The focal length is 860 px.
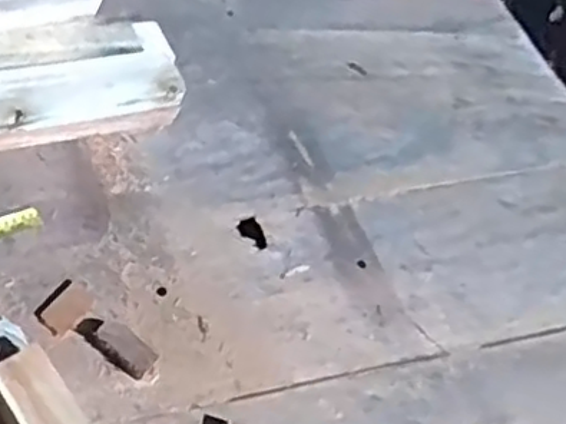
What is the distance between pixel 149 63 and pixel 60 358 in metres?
0.379

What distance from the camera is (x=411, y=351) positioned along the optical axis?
1028 millimetres

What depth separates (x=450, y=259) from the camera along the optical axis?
3.797 ft

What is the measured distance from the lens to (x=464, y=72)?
1461 millimetres

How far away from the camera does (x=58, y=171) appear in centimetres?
92.9

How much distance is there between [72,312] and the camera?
0.825m

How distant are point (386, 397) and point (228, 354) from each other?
0.188 meters

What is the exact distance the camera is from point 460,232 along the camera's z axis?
1203mm

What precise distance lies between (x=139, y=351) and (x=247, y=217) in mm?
261

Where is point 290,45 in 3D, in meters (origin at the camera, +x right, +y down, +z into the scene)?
(0.003, -0.232, 1.256)

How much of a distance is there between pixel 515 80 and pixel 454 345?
581 millimetres

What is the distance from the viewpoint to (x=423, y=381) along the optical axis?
100.9cm

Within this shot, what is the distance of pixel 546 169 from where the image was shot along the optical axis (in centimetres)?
138.4

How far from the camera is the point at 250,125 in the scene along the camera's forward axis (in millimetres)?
1124

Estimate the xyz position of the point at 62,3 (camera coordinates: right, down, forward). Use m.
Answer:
(-0.245, -0.233, 0.947)

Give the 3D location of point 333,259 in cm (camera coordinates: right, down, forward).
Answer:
(5.3, 5.8, 105.5)

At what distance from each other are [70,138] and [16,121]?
9.9cm

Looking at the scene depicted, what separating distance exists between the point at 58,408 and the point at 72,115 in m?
0.330
